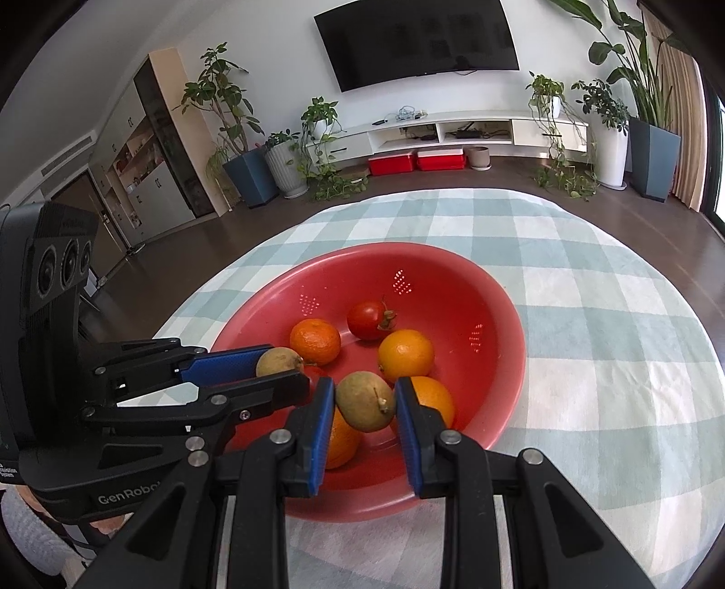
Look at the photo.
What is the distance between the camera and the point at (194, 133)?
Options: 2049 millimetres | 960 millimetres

2049 millimetres

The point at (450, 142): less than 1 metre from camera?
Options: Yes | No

No

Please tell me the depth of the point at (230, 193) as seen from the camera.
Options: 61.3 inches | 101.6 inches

101.6 inches

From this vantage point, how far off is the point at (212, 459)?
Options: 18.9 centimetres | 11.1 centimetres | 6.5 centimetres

6.5 centimetres

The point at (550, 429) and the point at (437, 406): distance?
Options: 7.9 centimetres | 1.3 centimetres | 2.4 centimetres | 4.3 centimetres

7.9 centimetres

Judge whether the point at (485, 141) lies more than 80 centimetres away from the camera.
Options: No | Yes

Yes

